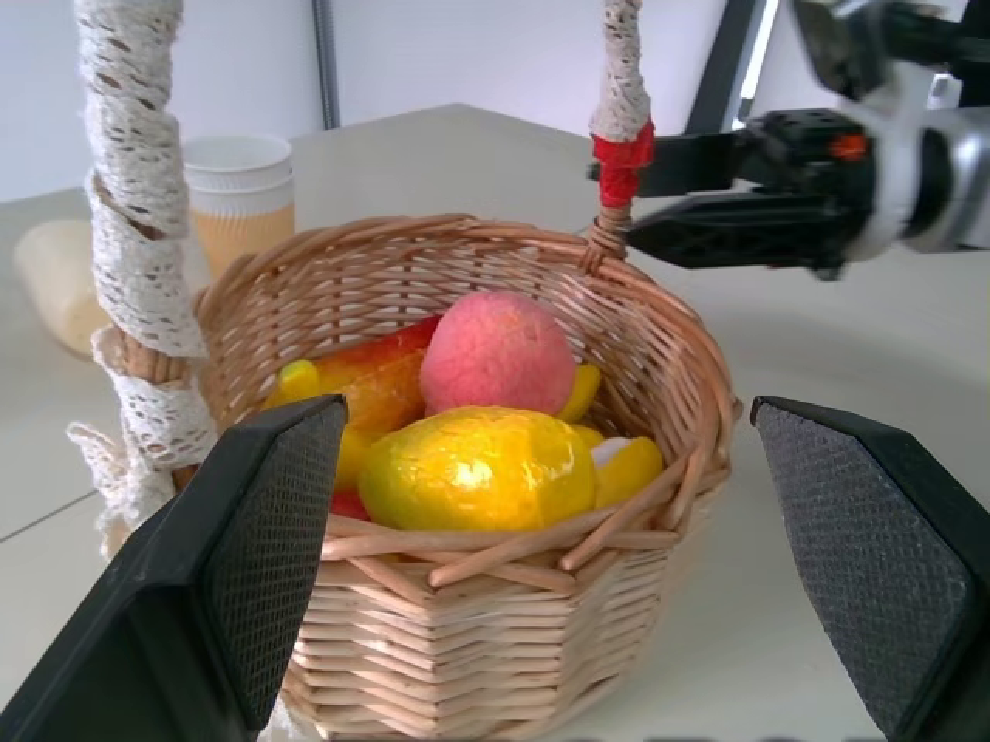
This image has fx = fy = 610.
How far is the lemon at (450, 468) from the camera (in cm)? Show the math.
Physical span ≈ 6.8 cm
Opposite edges: (364, 468), (593, 468)
Span in the image = 593 − 364 = 229 px
Depth = focal length × physical span / span in the image = 610 × 6.8 / 229 = 18.1 cm
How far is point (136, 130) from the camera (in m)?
0.110
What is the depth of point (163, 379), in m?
0.136
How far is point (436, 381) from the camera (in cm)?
22.8
